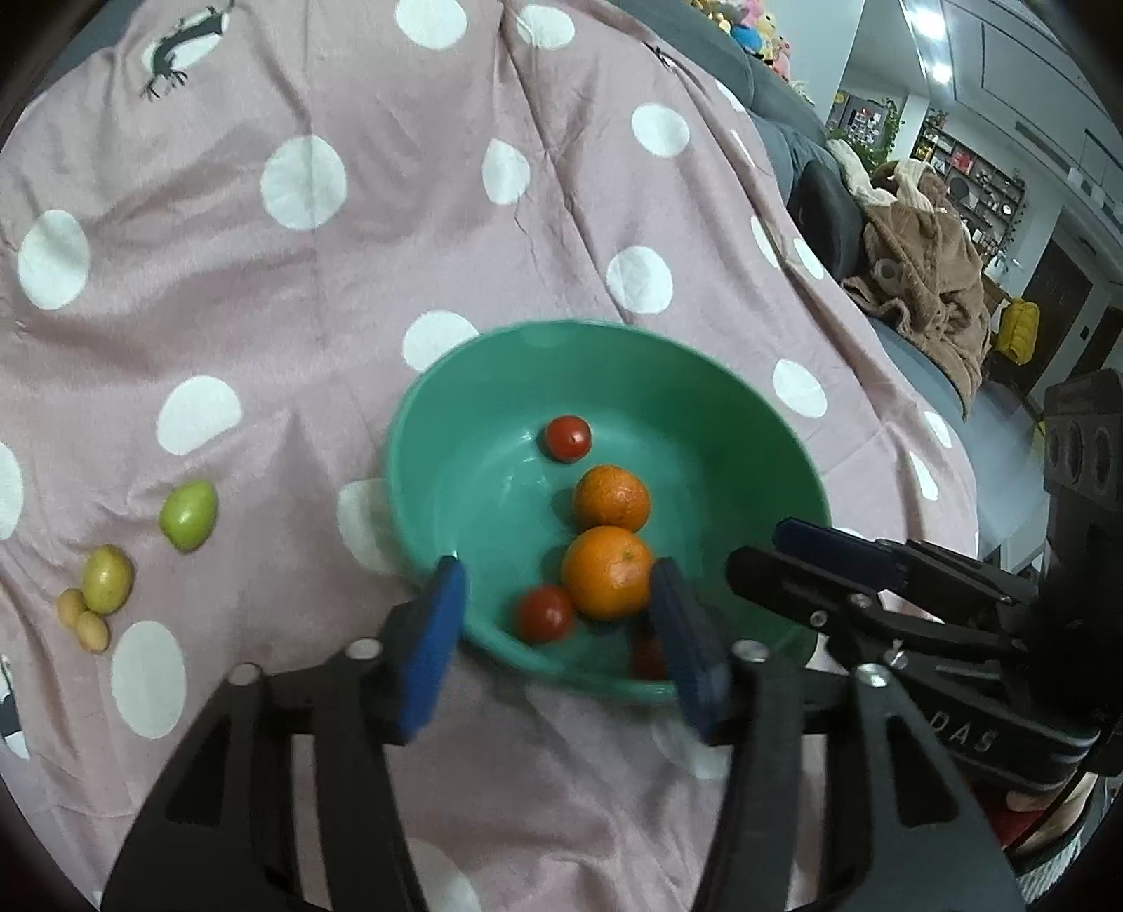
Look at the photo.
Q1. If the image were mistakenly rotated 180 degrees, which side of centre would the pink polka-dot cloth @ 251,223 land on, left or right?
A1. right

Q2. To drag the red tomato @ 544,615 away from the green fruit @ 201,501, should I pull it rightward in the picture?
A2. yes

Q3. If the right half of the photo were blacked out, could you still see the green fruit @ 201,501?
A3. yes

